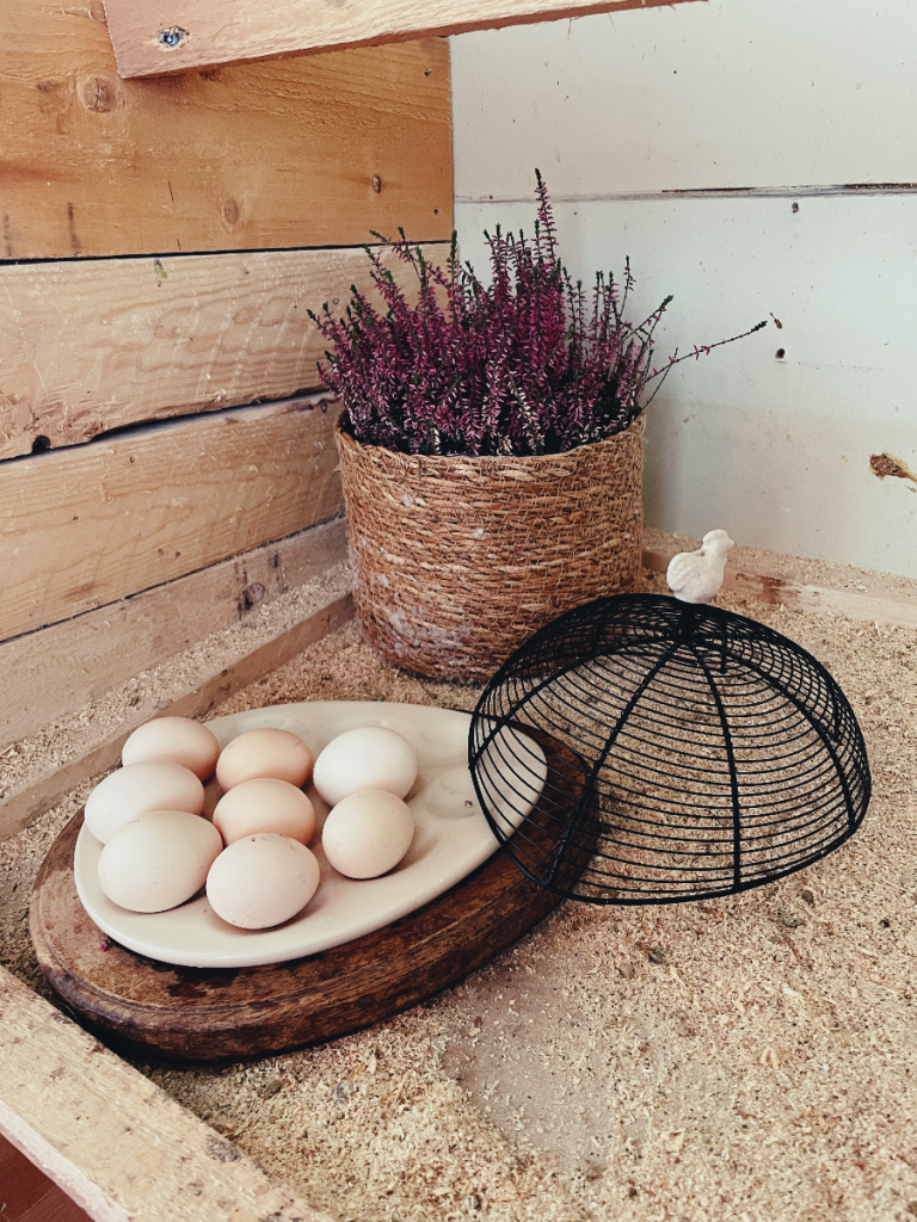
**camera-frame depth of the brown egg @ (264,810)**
I'd estimate 64.8 cm.

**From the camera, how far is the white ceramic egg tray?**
It's 63.1 cm away.

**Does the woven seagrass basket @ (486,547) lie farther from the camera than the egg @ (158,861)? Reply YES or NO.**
YES

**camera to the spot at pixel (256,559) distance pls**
I'd estimate 93.5 cm.

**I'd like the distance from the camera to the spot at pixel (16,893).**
Approximately 71.2 cm.

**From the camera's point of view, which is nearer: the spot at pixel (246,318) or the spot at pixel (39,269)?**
The spot at pixel (39,269) is closer to the camera.

